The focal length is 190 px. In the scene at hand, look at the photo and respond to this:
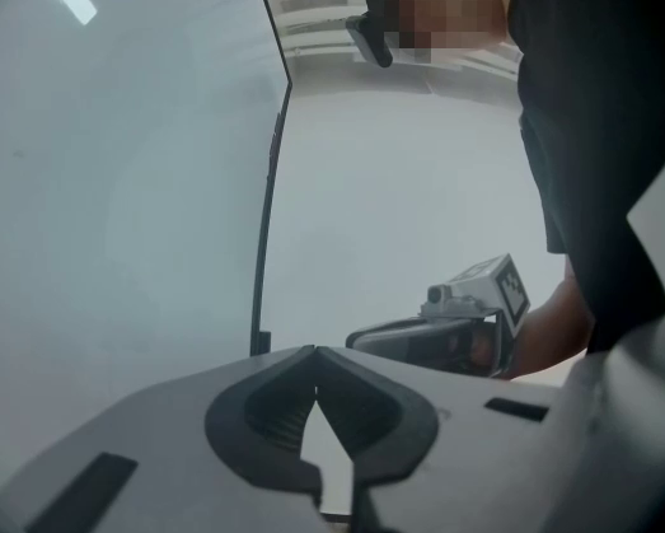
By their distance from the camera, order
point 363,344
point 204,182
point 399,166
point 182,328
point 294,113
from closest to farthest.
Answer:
point 363,344 → point 182,328 → point 204,182 → point 399,166 → point 294,113

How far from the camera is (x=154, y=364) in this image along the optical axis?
0.14 m

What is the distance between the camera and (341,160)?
0.99 metres

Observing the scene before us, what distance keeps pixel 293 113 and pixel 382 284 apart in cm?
134.3

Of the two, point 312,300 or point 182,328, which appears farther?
point 312,300

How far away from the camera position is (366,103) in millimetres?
1115

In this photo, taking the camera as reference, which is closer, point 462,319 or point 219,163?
point 462,319

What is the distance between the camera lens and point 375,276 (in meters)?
0.82

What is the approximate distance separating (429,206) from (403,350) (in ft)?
3.03

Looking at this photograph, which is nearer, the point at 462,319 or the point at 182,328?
the point at 462,319

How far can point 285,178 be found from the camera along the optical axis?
989 millimetres

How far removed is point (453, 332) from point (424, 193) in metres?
0.94

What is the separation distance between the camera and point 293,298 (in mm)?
834

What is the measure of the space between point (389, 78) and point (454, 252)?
1590mm

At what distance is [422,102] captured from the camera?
3.572ft

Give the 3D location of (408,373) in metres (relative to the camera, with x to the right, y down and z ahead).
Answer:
(0.034, 0.047, 0.077)

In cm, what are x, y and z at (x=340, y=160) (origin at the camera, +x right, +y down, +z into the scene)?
(5.0, -59.4, 98.8)

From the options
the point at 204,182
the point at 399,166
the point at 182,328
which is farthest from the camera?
the point at 399,166

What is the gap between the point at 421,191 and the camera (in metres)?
0.90

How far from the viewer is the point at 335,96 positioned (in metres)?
1.17

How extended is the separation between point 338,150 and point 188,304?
111.0cm

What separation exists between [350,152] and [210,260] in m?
1.04

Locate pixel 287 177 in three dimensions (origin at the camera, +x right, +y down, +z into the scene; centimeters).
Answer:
(-24.7, -50.2, 98.9)
